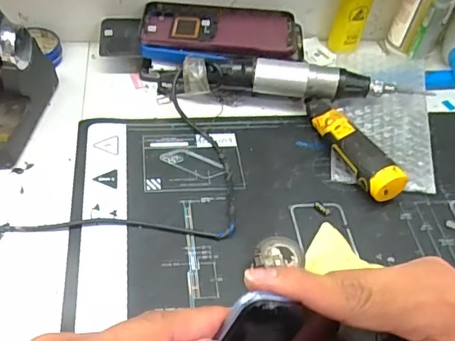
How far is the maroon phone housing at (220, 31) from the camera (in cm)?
52.4
